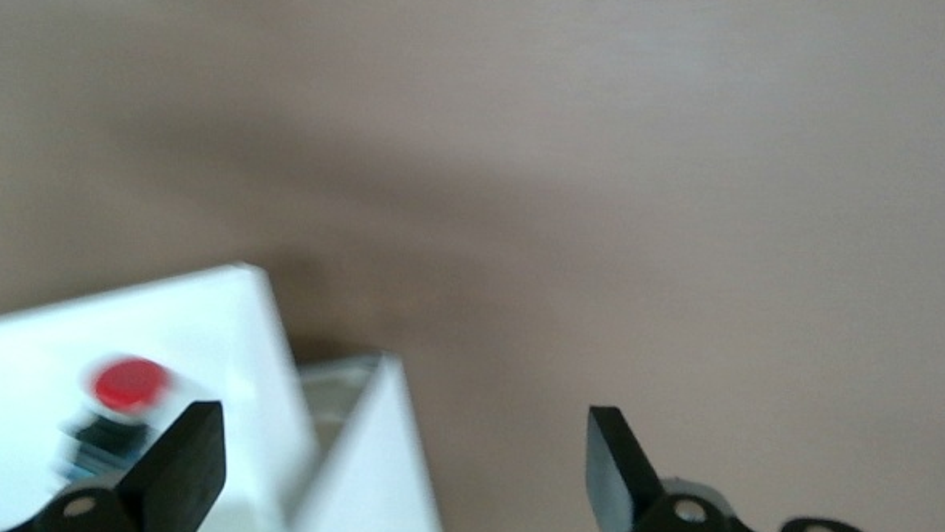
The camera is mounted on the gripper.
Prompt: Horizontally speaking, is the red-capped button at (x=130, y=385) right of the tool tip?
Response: No

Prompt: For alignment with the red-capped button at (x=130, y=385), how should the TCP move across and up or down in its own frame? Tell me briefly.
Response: Shift 161mm left and 61mm down.

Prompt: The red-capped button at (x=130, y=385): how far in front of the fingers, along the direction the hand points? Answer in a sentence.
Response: Depth-wise, along the approach, the red-capped button at (x=130, y=385) lies in front of the fingers by 164mm.

